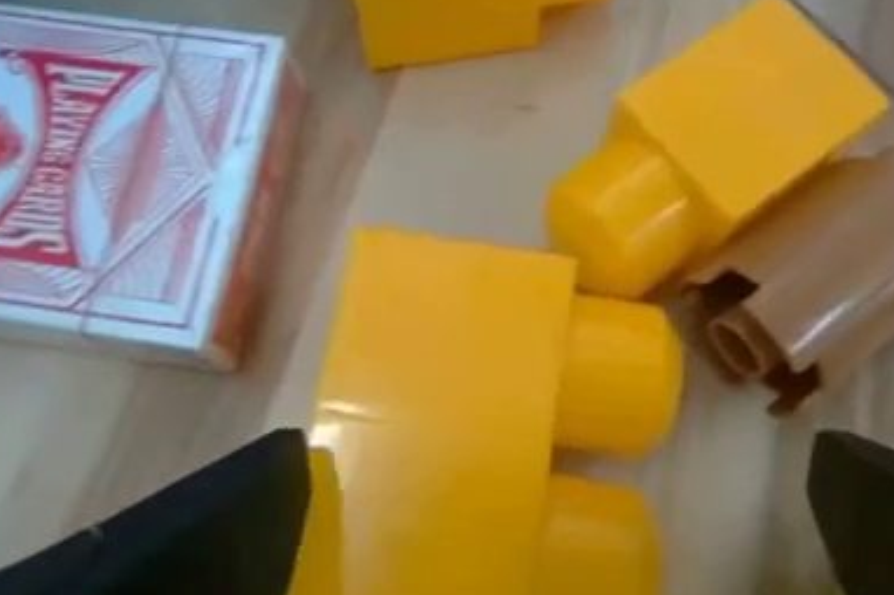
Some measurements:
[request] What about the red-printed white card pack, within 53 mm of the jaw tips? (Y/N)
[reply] N
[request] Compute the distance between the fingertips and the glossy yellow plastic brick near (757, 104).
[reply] around 73 mm
